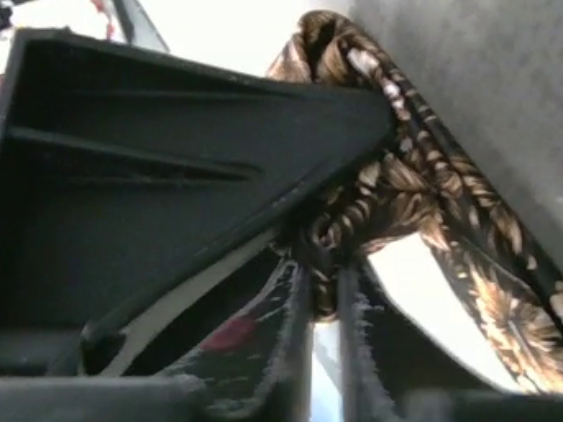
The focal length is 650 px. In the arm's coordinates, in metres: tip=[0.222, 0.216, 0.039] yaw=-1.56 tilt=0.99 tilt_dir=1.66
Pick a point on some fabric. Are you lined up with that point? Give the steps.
Fabric: at (422, 189)
Going straight down, the gripper lands at: (433, 198)
Offset right in the picture ≈ 0.004 m
Offset up in the picture ≈ 0.015 m
Picture right, in the arm's axes = (cos(yaw), sin(yaw)) = (cos(-1.56), sin(-1.56)) = (0.011, -1.000)
Picture up, in the arm's axes = (-sin(yaw), cos(yaw)) = (1.000, 0.011)
Move = offset right · picture right + offset up · picture up = 0.004 · (0.011, -1.000) + 0.015 · (1.000, 0.011) = (0.015, -0.004) m
Goal = tip + move = (0.222, 0.216) + (0.015, -0.004) = (0.237, 0.212) m
Length of the move = √(0.015² + (-0.004)²) = 0.016 m
Lined up (within 0.02 m)? 0.016 < 0.02, so yes
